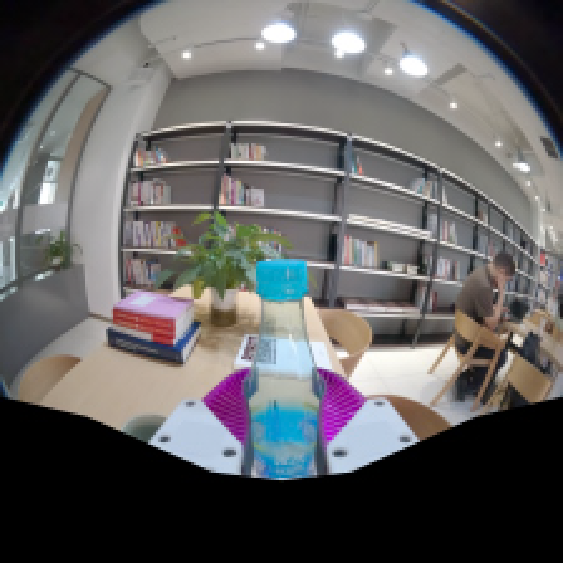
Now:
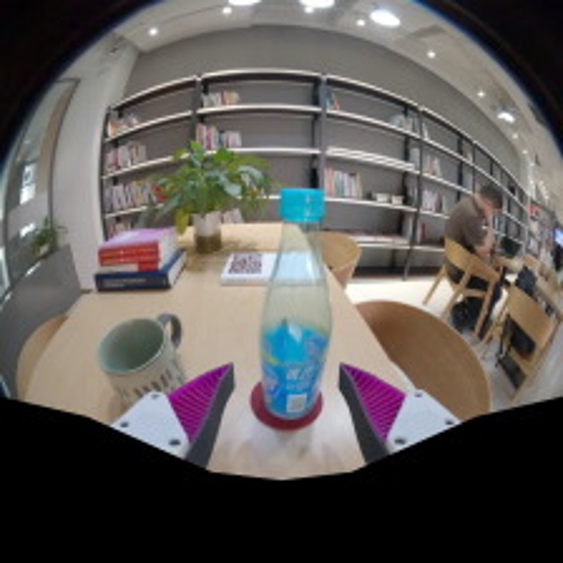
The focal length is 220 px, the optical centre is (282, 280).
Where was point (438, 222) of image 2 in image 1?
[450, 289]
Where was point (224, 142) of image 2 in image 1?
[248, 197]
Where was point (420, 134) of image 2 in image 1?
[440, 199]
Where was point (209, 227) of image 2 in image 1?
[226, 303]
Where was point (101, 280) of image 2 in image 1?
[114, 337]
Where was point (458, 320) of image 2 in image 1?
[462, 388]
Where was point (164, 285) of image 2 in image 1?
[177, 360]
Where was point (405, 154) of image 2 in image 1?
[423, 220]
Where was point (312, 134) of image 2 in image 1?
[335, 198]
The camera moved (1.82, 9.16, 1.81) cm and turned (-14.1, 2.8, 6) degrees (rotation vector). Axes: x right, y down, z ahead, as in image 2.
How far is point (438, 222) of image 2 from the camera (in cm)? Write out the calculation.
Match in image 1: (450, 289)
Lens distortion: too large to triangulate
Estimated depth: about 227.5 cm
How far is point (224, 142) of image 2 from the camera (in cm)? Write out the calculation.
Match in image 1: (248, 197)
Lens distortion: too large to triangulate
Estimated depth: about 160.6 cm
